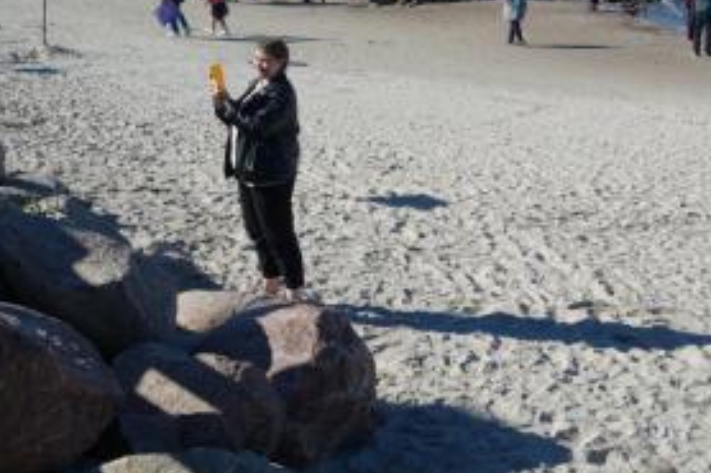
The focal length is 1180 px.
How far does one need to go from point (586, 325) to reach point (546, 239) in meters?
2.17

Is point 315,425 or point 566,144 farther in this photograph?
point 566,144

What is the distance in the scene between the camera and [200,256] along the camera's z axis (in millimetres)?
9710

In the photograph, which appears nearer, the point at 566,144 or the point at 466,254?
the point at 466,254

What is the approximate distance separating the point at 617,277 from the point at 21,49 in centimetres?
1354

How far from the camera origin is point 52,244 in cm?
566

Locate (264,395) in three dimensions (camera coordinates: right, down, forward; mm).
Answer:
(-421, 744, 5588)

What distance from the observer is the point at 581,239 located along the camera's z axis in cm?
1070

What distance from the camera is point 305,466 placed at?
6.07 m

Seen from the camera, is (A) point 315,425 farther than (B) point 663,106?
No

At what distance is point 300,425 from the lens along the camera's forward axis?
6.09 m

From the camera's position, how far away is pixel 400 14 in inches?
1237

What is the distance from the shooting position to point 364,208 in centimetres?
1139

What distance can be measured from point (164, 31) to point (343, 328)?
1890cm

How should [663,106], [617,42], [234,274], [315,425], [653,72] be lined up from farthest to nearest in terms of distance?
[617,42] → [653,72] → [663,106] → [234,274] → [315,425]

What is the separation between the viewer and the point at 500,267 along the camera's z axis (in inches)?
387

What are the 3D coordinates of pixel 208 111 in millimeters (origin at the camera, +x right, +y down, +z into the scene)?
(-1901, -1632, 15750)

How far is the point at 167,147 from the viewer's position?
44.7 feet

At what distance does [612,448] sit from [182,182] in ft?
21.2

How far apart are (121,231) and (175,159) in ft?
9.48

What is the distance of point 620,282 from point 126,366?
525 centimetres

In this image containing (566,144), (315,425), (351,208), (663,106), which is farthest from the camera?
(663,106)

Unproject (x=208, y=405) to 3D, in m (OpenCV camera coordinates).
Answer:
(-0.64, 0.74, 5.24)
